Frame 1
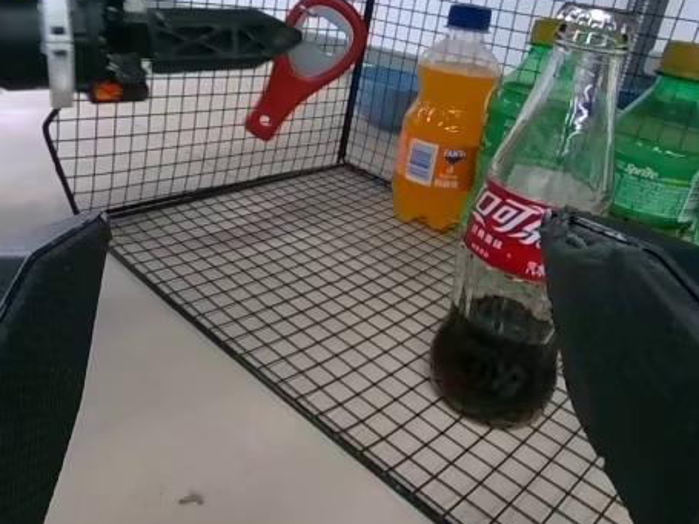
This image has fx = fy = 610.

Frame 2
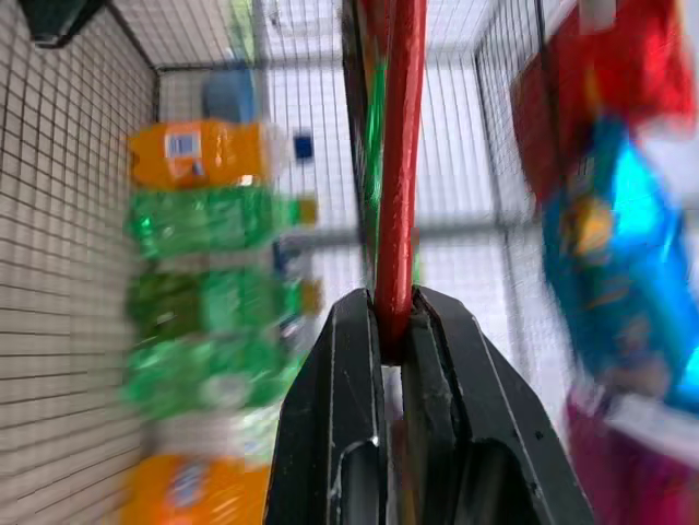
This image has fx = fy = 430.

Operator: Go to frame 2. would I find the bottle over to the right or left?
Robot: left
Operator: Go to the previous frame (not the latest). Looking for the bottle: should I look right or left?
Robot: right
